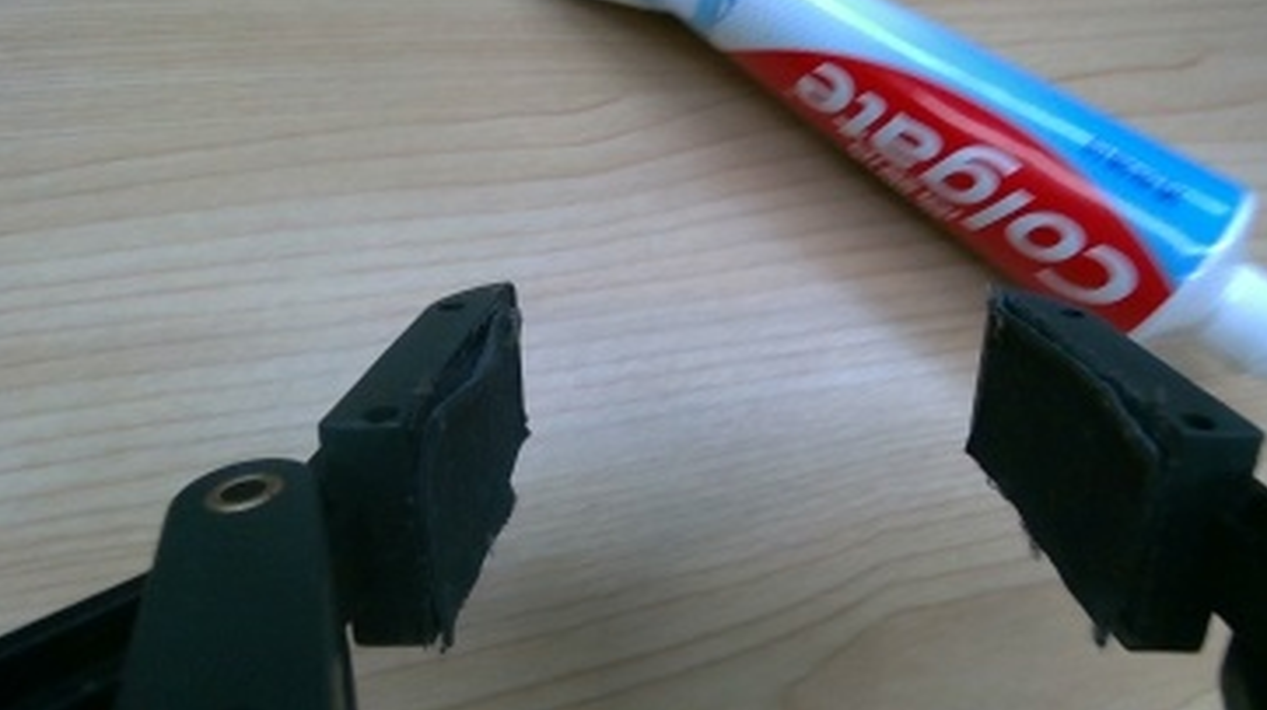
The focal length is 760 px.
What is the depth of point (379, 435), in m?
0.065
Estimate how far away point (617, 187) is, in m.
0.168
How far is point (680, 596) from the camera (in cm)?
12.8
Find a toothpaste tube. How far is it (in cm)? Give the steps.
Pixel: (1097, 218)
Edge pixels: (880, 175), (955, 37)
Span in the image = √((955 - 880)² + (175 - 37)²) = 157 px
Real span ≈ 2.9 cm
Depth = focal length · real span / span in the image = 760 · 2.9 / 157 = 14.0 cm
